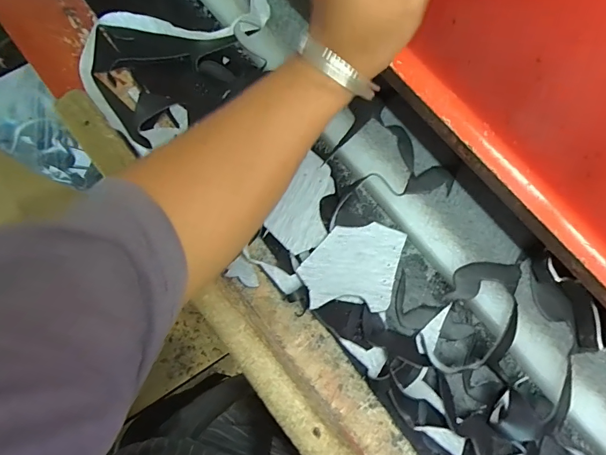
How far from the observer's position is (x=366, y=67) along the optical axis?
253mm

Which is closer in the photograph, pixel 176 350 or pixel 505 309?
pixel 505 309

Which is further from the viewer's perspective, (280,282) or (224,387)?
(224,387)

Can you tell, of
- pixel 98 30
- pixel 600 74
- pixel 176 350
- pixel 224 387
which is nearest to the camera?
pixel 600 74

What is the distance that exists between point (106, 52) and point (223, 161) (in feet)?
1.336

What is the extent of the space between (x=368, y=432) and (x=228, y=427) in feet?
0.534

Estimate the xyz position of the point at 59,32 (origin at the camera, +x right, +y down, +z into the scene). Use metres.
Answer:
(-0.324, -0.260, 0.530)

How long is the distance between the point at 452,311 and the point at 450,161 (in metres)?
0.169

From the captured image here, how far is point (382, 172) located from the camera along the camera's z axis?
0.452 m

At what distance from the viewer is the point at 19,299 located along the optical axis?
0.554ft

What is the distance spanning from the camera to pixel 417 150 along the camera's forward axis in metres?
0.458

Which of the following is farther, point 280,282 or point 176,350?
point 176,350

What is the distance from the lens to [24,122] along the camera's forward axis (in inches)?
37.10

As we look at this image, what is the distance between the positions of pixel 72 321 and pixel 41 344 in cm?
1.8

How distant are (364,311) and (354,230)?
3.69 inches

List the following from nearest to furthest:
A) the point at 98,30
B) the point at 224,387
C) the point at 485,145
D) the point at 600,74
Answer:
the point at 600,74, the point at 485,145, the point at 98,30, the point at 224,387

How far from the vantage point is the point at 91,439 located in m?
0.178

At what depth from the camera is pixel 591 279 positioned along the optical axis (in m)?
0.357

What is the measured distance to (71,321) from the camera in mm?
185

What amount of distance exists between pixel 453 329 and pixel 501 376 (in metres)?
0.064

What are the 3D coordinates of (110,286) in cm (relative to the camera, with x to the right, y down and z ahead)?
(-10.0, 3.1, 20.7)

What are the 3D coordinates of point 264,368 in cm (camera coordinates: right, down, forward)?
(-3.7, 13.7, 38.6)

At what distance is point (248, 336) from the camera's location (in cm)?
39.5
